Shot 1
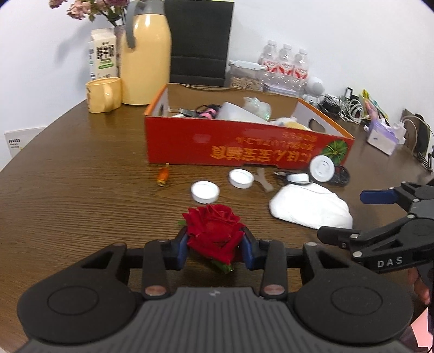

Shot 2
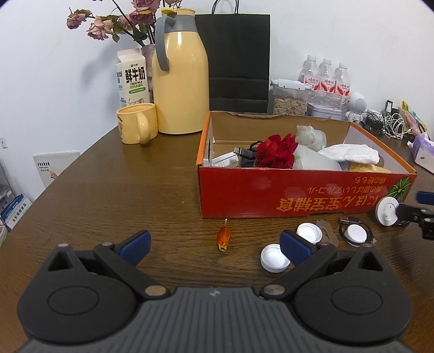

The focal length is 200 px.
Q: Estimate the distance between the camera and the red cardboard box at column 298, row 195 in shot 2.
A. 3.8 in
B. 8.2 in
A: B
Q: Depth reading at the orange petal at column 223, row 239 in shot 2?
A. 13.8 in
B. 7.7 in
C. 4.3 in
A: B
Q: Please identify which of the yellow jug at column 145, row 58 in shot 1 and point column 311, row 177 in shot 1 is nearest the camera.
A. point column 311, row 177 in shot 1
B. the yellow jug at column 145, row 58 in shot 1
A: A
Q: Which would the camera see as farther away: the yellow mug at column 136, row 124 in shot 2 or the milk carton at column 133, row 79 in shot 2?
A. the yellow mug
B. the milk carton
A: B
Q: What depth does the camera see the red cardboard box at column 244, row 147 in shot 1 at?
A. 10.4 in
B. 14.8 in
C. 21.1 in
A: A
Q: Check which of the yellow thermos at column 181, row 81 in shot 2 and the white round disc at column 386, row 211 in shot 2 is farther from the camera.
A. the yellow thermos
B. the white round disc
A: A
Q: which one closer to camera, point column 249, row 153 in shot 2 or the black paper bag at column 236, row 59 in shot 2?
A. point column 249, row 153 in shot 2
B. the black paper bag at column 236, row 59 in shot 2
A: A
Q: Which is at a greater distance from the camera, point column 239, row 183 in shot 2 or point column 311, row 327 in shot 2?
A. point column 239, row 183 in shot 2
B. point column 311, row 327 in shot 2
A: A
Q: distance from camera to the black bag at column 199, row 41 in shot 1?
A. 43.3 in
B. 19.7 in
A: B
